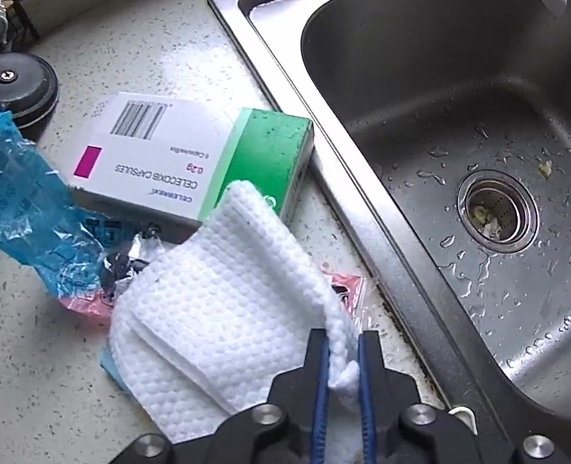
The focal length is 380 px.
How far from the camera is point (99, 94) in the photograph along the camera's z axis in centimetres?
20.7

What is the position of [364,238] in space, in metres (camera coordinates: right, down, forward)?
(0.034, 0.003, 0.159)

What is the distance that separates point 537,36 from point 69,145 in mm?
483

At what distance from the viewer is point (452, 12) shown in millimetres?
292

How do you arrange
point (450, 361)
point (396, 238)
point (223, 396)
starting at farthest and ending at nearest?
point (396, 238) → point (450, 361) → point (223, 396)

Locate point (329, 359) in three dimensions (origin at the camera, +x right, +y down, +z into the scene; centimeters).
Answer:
(1.2, 3.6, 10.0)

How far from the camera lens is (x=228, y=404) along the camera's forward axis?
10.8 cm

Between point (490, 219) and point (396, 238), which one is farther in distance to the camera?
point (490, 219)

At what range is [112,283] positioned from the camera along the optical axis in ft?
0.477

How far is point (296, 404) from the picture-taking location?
0.081 meters

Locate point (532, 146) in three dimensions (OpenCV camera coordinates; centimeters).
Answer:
(31.0, -11.2, 39.4)

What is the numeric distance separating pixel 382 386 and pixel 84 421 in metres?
0.136

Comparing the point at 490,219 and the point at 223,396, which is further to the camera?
the point at 490,219

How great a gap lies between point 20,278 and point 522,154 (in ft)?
1.655

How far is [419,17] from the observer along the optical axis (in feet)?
0.940

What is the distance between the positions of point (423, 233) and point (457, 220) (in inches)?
1.76

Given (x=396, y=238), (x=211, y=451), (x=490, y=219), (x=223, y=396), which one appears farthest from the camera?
(x=490, y=219)

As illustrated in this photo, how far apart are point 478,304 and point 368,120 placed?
0.743 ft

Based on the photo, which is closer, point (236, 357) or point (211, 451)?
point (211, 451)

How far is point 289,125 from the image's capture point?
15.2 cm

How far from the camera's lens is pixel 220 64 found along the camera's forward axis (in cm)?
20.8

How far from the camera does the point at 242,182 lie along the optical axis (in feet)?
0.443
